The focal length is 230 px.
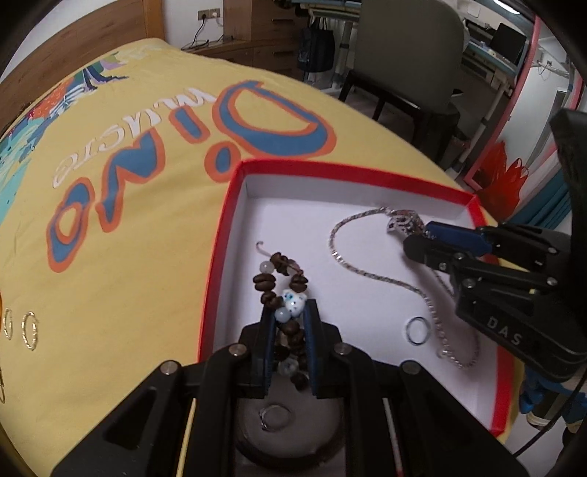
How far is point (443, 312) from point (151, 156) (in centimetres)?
30.5

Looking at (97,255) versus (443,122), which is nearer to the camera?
(97,255)

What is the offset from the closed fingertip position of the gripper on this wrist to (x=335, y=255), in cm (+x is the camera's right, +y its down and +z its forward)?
(3.2, -2.9, 2.8)

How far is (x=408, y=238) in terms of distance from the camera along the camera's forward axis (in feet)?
0.463

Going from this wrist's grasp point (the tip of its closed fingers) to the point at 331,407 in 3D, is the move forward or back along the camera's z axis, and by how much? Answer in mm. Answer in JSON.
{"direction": "back", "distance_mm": 21}

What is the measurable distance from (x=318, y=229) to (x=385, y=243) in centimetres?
5.5

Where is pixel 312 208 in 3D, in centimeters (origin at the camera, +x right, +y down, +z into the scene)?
(1.7, -3.1, 17.6)

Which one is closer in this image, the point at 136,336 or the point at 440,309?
the point at 136,336

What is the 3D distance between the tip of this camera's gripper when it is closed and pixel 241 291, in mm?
34

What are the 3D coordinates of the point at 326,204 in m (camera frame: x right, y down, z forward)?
(0.029, -0.034, 0.178)

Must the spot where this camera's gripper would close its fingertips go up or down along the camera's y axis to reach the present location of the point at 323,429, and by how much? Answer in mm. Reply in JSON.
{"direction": "down", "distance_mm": 75}

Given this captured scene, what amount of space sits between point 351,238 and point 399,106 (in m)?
0.745

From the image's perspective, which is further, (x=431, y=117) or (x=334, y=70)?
(x=334, y=70)

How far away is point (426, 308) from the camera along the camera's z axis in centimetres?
14.3

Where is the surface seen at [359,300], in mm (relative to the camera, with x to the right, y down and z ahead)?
(46, 36, 144)

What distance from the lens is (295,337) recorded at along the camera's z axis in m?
0.103

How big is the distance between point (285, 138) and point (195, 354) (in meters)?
0.210

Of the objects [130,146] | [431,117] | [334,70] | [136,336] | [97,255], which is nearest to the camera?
[136,336]

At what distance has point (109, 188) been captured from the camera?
0.557 ft

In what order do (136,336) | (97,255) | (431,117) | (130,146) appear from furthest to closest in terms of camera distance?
(431,117), (130,146), (97,255), (136,336)

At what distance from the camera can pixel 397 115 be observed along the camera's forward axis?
4.111ft

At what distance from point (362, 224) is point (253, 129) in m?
0.154

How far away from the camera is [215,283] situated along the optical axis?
11.5 centimetres

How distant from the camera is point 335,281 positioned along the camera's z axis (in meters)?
0.150

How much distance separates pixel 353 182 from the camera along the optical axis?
0.522 ft

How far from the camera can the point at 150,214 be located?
0.529ft

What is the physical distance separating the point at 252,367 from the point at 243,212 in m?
0.114
